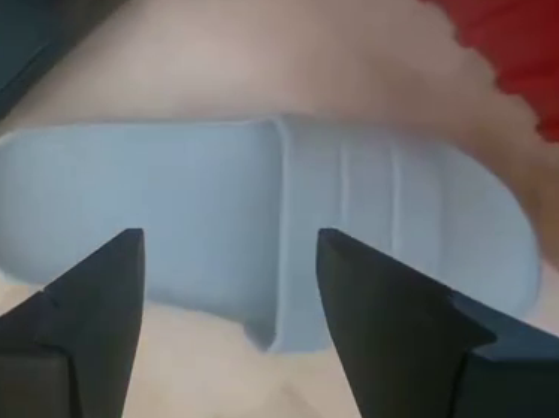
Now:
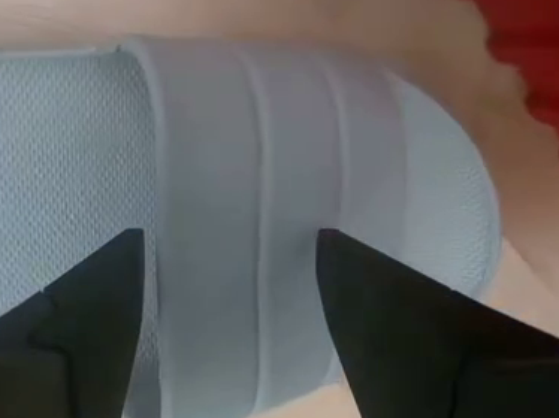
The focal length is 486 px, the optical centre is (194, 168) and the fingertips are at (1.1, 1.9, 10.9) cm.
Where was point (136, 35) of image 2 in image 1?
[283, 113]
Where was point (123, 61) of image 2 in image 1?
[268, 129]
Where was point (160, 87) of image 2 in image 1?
[290, 145]
